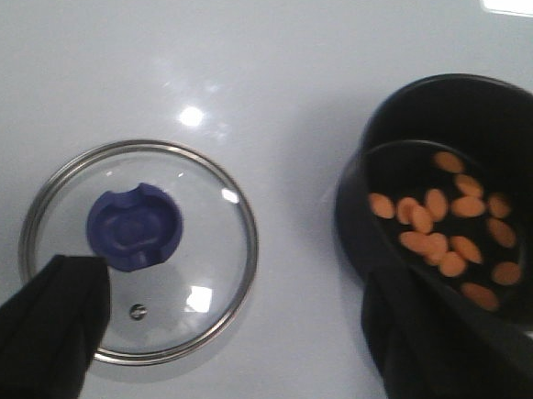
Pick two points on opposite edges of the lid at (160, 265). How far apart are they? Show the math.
True size ≈ 17.6 cm
Edges: (66, 165), (221, 330)
Size in pixels = √((221 - 66)² + (330 - 165)²) = 226 px
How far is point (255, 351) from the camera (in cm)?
32.1
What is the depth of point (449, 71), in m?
0.423
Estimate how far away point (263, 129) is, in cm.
38.7
